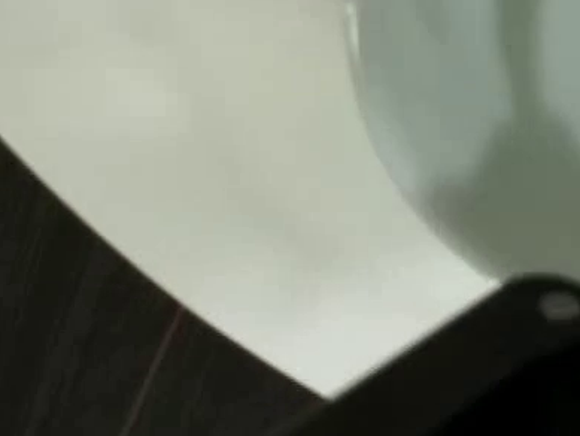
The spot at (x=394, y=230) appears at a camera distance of 30 centimeters.
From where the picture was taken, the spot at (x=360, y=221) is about 31 centimeters away.
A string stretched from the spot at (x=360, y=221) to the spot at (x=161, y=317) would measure 115 centimeters.
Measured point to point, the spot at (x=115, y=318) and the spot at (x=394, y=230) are 118 centimeters apart.
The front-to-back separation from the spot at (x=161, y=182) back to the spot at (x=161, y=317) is 112 centimeters.
